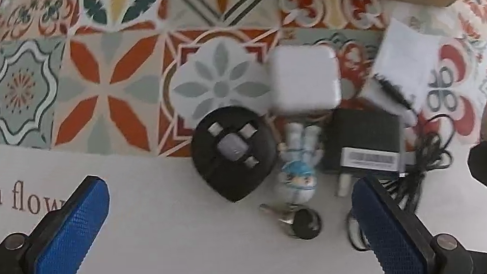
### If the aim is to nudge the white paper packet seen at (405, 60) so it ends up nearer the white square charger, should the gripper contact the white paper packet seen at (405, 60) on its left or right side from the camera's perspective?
right

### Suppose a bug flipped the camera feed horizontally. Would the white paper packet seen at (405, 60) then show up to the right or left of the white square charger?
left

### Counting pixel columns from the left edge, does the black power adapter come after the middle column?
yes

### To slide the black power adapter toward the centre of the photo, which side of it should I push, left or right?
right

